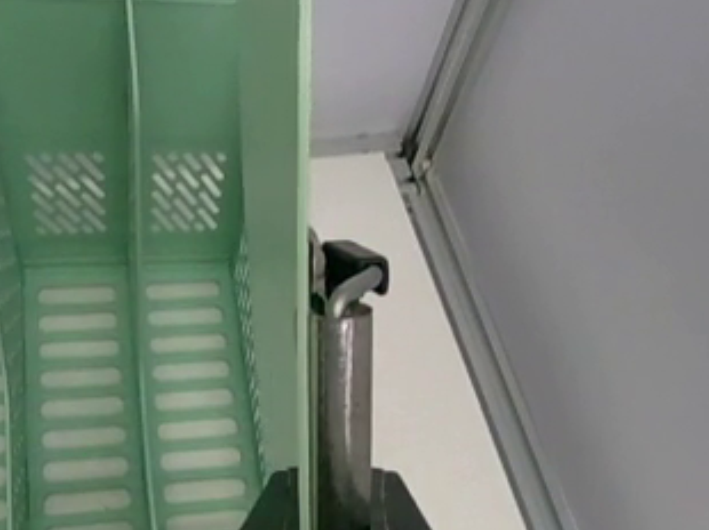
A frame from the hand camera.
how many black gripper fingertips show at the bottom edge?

Two black fingertips are visible.

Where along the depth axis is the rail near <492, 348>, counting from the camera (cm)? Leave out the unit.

75.4

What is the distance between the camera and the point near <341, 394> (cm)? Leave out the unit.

12.4

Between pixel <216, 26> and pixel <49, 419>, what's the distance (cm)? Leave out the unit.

29.3

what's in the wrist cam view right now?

A green slotted plastic basket sits on the left beside a shiny metal cylinder with a bent rod and a black piece at its top, over a white surface edged by metal framing.

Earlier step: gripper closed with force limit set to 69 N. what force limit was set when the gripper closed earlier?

It was set to 69 N.

